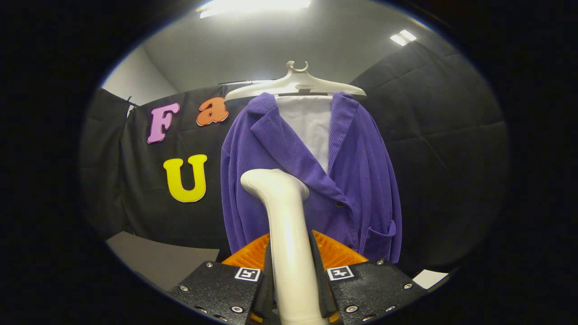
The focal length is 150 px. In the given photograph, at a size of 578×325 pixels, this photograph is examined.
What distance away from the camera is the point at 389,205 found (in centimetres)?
27.4

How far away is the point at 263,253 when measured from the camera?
93 mm

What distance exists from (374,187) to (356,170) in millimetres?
57

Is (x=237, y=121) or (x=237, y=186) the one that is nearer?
(x=237, y=186)

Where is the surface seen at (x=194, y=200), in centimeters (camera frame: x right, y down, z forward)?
(-58.9, 22.2, 72.9)

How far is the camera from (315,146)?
0.283 metres

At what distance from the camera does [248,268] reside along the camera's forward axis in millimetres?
63

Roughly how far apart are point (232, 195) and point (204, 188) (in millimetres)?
656

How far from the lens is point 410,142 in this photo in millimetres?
539

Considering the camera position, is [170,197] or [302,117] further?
[170,197]

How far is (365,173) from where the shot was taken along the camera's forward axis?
0.268m

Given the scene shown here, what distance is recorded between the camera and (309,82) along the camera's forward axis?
0.318 meters

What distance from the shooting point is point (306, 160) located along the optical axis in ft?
0.825

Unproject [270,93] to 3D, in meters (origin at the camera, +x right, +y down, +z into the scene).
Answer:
(-0.052, -0.202, 0.305)

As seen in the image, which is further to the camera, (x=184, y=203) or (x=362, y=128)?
(x=184, y=203)

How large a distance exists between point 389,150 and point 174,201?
1.304 meters

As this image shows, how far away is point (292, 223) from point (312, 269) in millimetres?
48

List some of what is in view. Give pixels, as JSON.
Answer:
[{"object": "pale hanger", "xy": [295, 85]}]
